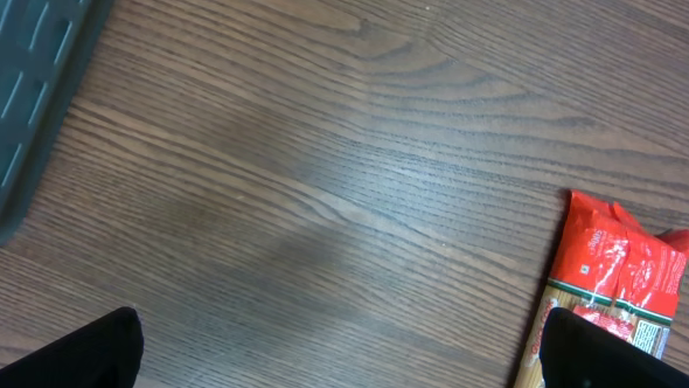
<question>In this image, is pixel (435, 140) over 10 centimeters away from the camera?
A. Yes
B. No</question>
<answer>A</answer>
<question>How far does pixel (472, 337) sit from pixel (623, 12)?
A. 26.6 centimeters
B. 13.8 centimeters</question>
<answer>A</answer>
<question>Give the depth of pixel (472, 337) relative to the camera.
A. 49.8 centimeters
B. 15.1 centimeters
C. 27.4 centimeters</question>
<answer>C</answer>
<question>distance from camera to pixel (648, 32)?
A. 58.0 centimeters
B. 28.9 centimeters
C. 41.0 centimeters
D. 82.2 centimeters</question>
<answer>B</answer>
